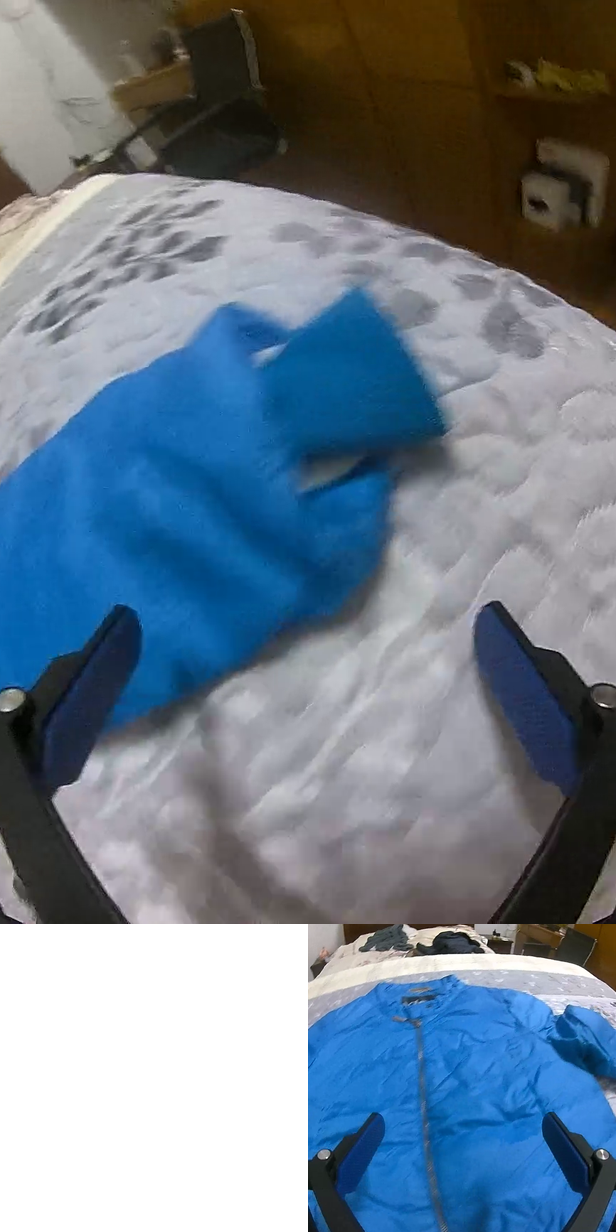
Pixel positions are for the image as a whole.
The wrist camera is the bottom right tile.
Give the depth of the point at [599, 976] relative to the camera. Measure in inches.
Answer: 46.9 inches from the camera.
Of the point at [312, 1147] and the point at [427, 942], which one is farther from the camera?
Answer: The point at [427, 942].
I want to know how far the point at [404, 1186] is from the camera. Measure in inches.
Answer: The point at [404, 1186] sits about 5.9 inches away.
